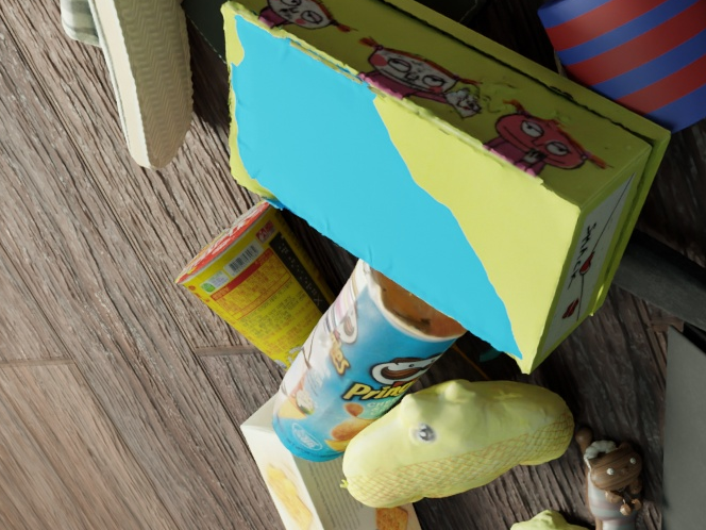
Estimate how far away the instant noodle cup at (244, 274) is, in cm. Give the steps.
Edge pixels: (203, 248), (309, 334)
Actual span ≈ 10.7 cm
Span in pixels = √((309 − 203)² + (334 − 248)²) = 136 px
Focal length ≈ 980 px
Distance = focal length × actual span / span in pixels = 980 × 10.7 / 136 = 77.1 cm
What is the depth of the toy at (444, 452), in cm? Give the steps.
Edge pixels: (342, 483), (566, 403)
Actual span ≈ 16.5 cm
Span in pixels = √((566 − 342)² + (483 − 403)²) = 238 px
Distance = focal length × actual span / span in pixels = 980 × 16.5 / 238 = 67.9 cm
